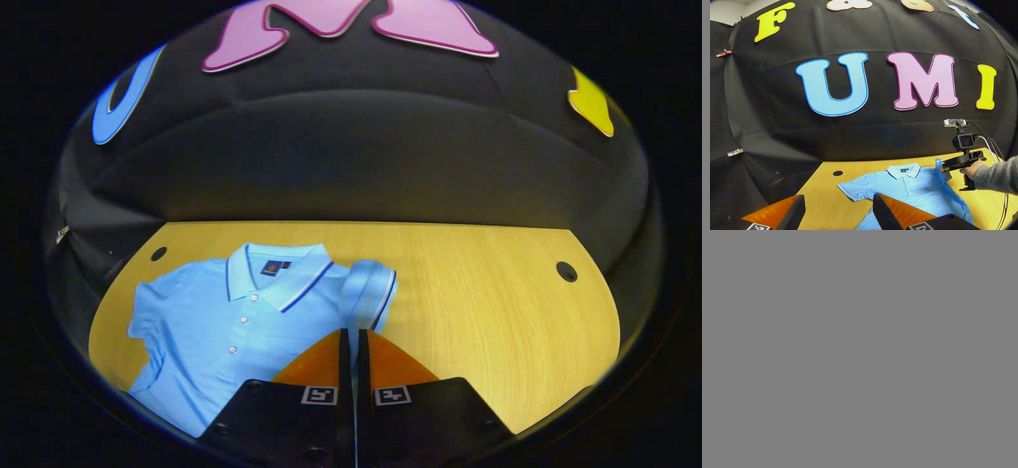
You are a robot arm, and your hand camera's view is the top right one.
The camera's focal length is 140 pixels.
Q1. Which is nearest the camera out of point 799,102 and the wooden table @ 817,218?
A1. the wooden table @ 817,218

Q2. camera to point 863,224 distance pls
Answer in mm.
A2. 291 millimetres

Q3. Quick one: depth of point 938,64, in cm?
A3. 56.3 centimetres

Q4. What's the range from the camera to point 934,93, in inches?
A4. 24.1 inches

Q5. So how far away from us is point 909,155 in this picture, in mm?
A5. 695 millimetres

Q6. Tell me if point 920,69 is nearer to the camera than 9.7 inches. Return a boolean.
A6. false

